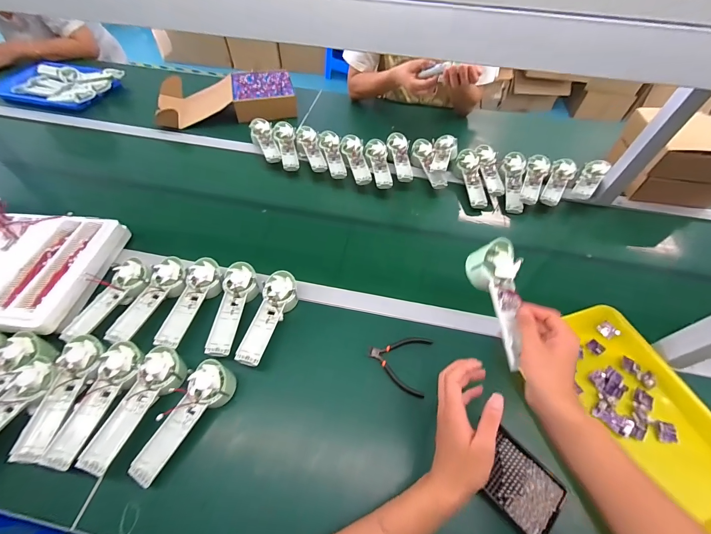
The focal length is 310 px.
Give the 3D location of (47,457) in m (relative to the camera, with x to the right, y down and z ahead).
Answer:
(-0.430, 0.265, 0.432)

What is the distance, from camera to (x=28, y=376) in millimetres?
477

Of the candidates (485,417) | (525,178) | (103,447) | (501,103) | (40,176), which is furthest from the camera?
(501,103)

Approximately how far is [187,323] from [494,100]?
239.8 centimetres

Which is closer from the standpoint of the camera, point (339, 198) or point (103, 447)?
point (103, 447)

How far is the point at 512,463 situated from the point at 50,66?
1.74 m

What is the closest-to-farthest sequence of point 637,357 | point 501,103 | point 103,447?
point 103,447 < point 637,357 < point 501,103

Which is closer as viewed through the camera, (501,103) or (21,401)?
(21,401)

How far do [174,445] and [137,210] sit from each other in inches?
19.19

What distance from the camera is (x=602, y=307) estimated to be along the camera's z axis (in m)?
0.60

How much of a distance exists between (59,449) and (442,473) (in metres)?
0.53

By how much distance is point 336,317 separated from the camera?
0.58 meters

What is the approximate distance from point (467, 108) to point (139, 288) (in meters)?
1.03

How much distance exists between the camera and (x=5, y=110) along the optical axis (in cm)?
100.1

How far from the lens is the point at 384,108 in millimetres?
1106

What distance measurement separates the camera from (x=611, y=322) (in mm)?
590

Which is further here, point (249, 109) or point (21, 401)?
point (249, 109)

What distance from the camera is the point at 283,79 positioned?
101.5 cm

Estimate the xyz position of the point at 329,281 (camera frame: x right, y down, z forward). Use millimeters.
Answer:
(-86, 49, 1035)

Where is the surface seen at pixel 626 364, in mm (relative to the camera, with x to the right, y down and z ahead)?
(478, 171, 545)

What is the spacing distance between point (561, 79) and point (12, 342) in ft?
9.49

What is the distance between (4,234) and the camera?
62.2 centimetres

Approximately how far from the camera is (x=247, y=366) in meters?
0.53
